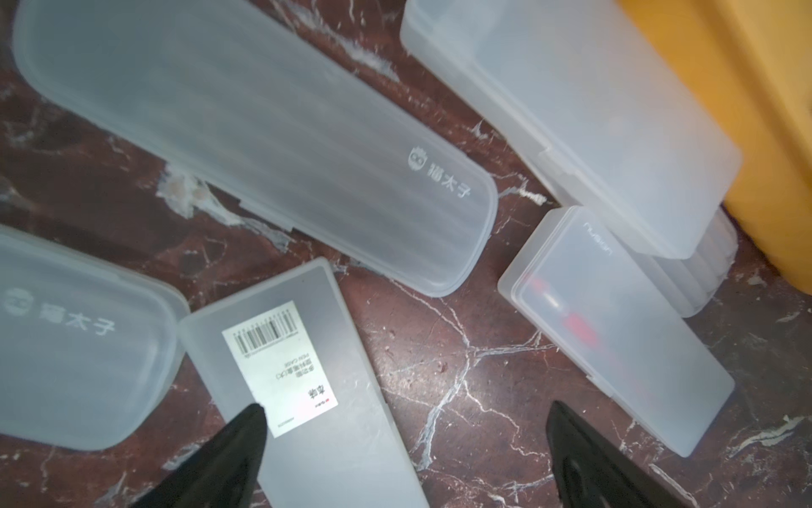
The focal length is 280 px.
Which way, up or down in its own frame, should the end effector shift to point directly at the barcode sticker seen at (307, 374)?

down

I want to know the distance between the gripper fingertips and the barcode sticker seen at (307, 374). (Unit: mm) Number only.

70

